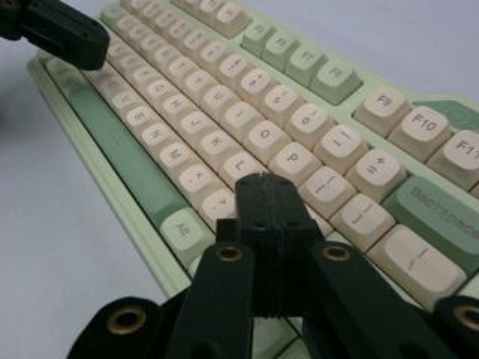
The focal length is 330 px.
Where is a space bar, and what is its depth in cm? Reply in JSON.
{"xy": [153, 190], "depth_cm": 15.2}
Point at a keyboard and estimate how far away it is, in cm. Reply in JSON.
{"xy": [220, 100], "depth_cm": 17.0}
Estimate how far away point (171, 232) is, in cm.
13.8
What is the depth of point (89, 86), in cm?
20.8
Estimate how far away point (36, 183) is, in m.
0.206
